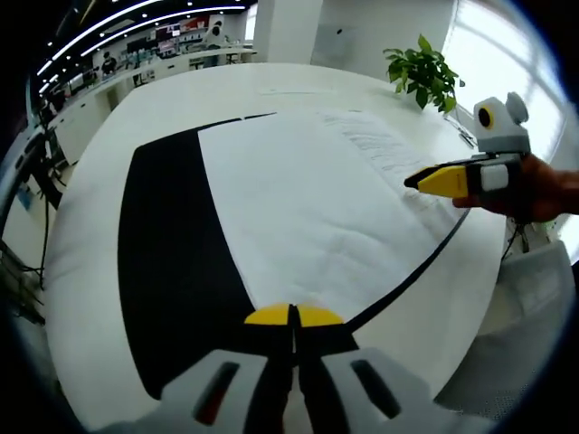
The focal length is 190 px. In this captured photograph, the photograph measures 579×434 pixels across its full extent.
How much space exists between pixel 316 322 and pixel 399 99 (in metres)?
0.98

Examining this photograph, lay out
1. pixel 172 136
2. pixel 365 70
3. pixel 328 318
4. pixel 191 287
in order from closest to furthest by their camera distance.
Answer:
pixel 328 318 < pixel 191 287 < pixel 172 136 < pixel 365 70

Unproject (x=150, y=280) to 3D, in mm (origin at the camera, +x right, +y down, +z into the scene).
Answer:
(-112, 51, 114)

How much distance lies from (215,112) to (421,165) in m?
0.37

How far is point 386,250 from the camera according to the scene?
152mm

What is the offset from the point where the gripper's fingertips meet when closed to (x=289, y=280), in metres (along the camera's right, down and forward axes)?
(-0.005, -0.013, 0.016)

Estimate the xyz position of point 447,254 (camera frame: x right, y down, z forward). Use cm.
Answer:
(18.5, 4.5, 16.7)

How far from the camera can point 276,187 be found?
7.31 inches

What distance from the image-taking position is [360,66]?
2.08 m

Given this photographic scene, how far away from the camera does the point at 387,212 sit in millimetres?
180

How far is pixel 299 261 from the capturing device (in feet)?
0.46

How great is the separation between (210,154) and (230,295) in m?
0.17

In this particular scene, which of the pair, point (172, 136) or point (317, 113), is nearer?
point (172, 136)

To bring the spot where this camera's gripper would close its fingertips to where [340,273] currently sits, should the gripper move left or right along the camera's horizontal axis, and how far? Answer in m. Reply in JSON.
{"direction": "right", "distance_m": 0.034}

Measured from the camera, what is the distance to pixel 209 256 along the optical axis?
5.39 inches

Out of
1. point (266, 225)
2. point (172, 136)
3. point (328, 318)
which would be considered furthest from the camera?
point (172, 136)

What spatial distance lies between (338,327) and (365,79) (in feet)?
4.14

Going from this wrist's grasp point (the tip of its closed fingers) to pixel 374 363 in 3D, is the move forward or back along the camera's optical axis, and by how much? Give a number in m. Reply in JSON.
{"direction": "back", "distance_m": 0.068}

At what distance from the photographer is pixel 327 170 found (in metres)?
0.21

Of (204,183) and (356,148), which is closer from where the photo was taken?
(204,183)

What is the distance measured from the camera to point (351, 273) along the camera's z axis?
0.14m

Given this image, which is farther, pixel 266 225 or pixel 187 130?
pixel 187 130

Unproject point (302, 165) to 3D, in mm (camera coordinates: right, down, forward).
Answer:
(12, -59, 210)

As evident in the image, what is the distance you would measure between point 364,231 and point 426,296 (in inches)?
3.64

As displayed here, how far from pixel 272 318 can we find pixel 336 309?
5.8 cm

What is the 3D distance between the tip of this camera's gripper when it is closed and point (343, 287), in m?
0.04

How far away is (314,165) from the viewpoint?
21.1cm
